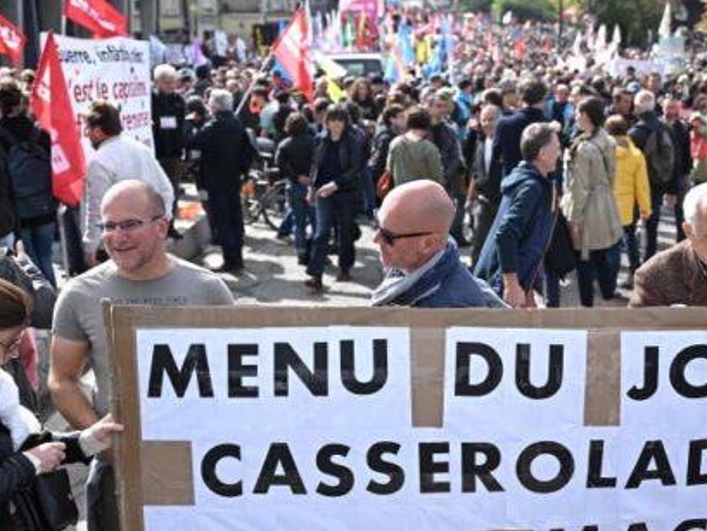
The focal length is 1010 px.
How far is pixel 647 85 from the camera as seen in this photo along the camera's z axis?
14.5 meters

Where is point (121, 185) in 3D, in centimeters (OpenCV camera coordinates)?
(-79, -27, 357)

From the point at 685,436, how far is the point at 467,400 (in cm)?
68

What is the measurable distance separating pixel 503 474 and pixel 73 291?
1.63 m

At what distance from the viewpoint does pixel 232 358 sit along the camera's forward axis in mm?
2949

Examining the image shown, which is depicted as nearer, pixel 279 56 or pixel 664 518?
pixel 664 518

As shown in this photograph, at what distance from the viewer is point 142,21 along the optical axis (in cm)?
5760

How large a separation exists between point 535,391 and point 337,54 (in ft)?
72.1

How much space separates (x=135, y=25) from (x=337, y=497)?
197 ft

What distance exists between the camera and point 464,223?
12598mm

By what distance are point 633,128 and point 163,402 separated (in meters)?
8.01

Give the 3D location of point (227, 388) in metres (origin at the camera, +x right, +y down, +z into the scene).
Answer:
(-0.36, 0.35, 2.96)

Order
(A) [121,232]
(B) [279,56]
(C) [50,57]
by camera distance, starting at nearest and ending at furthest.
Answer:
1. (A) [121,232]
2. (C) [50,57]
3. (B) [279,56]

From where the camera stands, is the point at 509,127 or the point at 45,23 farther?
the point at 45,23

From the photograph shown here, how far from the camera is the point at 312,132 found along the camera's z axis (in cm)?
1112

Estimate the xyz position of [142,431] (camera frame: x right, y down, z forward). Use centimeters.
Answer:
(-60, 48, 300)

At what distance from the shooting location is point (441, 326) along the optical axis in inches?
116

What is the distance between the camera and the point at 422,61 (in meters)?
27.2

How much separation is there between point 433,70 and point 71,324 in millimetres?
21825

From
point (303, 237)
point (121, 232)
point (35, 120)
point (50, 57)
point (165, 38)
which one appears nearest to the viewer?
point (121, 232)

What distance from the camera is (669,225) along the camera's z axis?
42.5 ft

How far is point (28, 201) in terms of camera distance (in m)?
8.25

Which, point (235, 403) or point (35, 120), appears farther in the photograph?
point (35, 120)
